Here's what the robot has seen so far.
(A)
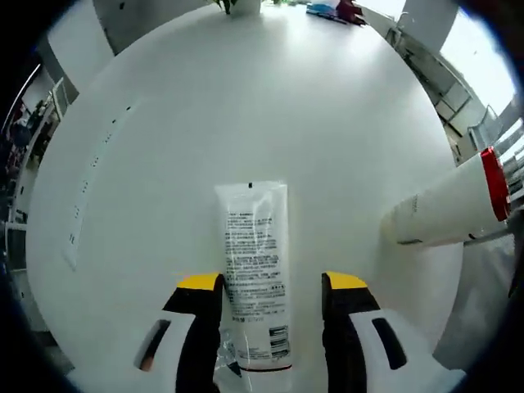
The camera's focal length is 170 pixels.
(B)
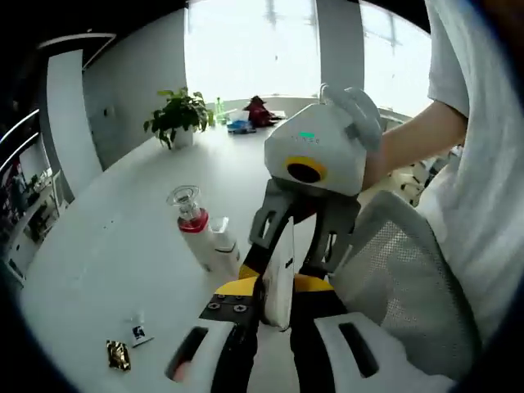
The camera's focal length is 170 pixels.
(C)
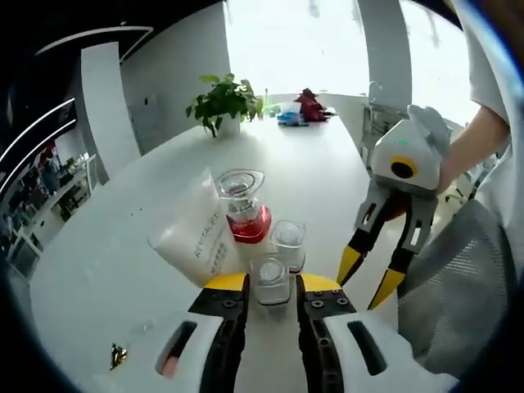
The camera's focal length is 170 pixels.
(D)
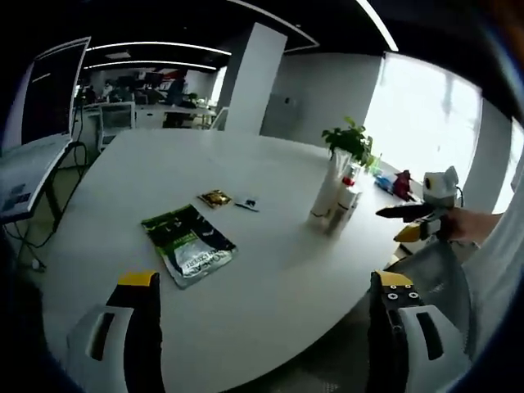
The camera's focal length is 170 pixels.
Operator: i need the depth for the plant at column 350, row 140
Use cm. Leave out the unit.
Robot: 98.7
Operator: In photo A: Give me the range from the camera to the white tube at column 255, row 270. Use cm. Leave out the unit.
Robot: 11.3
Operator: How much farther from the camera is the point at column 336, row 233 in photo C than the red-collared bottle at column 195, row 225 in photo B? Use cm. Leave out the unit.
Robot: 7.7
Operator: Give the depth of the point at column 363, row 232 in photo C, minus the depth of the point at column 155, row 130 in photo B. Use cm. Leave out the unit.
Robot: -62.1
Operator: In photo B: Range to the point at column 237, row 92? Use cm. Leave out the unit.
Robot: 204.5
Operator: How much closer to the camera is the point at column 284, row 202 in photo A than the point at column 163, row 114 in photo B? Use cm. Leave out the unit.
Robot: 58.3
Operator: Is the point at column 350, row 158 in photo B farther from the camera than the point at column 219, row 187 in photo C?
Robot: No.
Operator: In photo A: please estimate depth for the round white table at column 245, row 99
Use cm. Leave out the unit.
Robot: 18.8
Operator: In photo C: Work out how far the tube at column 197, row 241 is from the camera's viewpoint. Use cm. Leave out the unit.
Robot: 8.7
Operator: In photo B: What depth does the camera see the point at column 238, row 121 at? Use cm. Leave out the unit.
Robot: 100.9
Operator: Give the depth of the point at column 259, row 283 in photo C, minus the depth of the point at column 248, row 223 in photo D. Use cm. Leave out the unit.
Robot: -24.3
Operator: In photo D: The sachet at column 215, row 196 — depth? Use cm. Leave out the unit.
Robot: 40.5
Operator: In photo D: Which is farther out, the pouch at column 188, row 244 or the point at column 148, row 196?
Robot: point at column 148, row 196
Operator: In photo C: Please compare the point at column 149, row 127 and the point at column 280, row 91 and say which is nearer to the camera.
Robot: point at column 280, row 91
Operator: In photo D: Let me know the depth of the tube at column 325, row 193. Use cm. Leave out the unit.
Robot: 36.1
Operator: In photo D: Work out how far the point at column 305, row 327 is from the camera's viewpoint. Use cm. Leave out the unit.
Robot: 18.3
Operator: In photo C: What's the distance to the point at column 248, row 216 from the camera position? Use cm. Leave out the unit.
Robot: 13.7
